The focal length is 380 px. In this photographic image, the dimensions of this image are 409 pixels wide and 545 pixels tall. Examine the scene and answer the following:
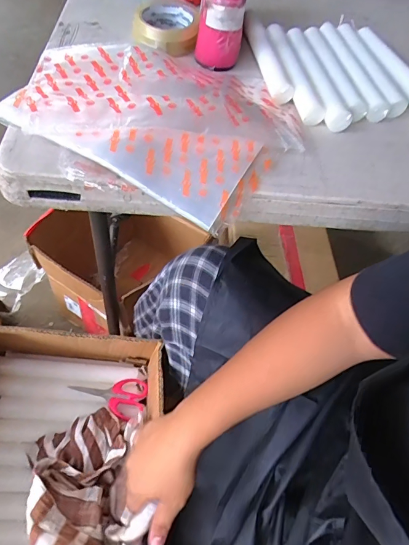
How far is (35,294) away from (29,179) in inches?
28.44

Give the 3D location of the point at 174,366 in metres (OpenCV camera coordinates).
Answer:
(-0.042, 0.129, 0.534)

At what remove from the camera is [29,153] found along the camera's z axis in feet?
1.27

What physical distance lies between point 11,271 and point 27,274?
45 mm

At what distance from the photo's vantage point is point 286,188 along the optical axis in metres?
0.41

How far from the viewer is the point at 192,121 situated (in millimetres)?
406

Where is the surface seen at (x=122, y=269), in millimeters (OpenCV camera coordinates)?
(-252, -10, 1154)

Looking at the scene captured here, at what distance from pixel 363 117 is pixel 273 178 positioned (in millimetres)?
174

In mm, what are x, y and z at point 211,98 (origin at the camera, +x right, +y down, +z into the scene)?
(8, -199, 423)

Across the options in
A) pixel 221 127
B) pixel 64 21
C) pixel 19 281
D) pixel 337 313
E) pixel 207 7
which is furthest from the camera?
pixel 19 281

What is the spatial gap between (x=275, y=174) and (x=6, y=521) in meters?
0.54

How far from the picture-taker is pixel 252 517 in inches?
15.72

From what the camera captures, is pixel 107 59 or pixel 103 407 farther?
pixel 103 407

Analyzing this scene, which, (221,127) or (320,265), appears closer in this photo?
(221,127)

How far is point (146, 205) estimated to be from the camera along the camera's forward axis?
1.351 feet

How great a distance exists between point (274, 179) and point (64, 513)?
44.7cm

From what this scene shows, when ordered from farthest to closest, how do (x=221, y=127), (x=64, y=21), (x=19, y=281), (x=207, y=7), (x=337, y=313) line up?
(x=19, y=281), (x=64, y=21), (x=207, y=7), (x=221, y=127), (x=337, y=313)

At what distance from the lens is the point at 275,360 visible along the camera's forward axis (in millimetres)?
371

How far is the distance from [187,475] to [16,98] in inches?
17.26

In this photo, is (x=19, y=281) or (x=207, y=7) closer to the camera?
(x=207, y=7)

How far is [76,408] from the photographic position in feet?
1.87

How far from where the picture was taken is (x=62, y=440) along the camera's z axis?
514 millimetres

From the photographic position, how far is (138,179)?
14.95 inches
